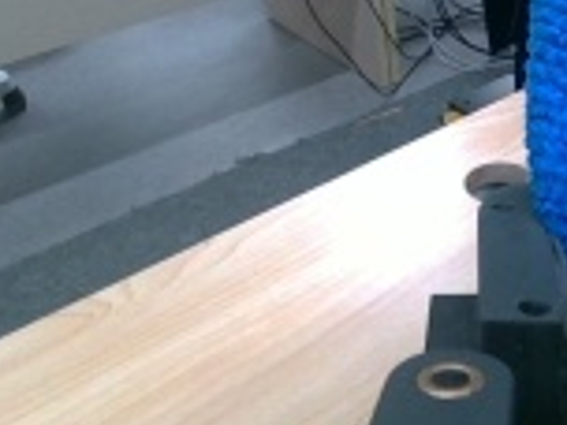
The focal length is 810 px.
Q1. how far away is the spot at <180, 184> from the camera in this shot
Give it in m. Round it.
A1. 1.7 m

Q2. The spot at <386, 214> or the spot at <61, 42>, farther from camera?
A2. The spot at <61, 42>

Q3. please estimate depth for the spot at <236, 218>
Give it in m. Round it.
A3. 1.6 m

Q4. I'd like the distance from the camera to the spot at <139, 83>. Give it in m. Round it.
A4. 2.1 m

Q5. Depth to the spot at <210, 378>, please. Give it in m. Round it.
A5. 0.5 m

